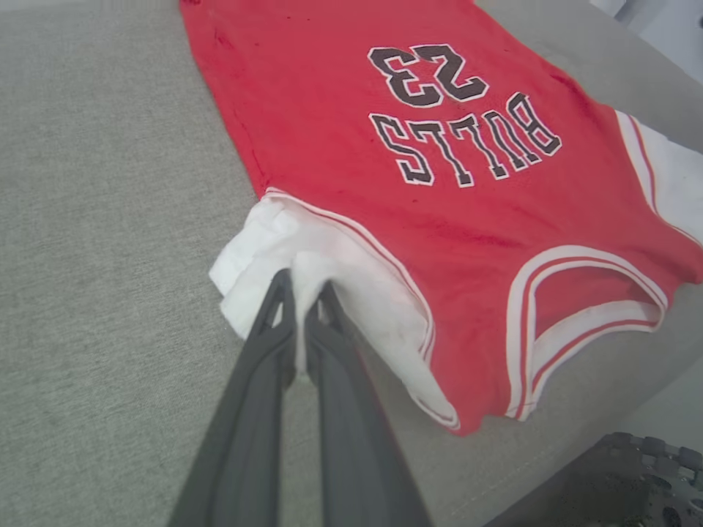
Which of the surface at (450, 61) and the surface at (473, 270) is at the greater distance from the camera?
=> The surface at (450, 61)
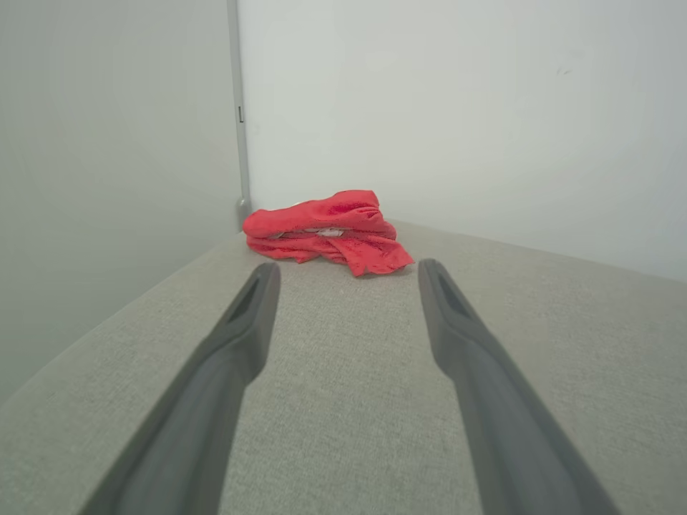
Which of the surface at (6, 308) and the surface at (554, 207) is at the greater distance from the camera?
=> The surface at (554, 207)
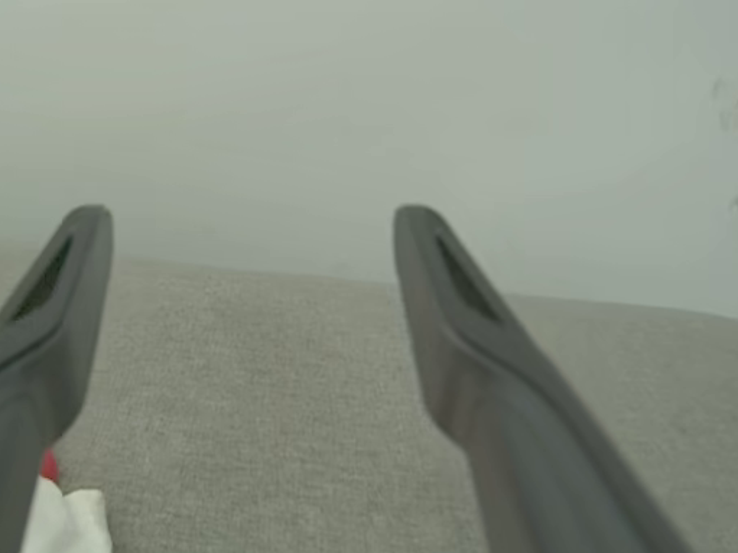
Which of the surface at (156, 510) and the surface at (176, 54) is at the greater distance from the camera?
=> The surface at (176, 54)
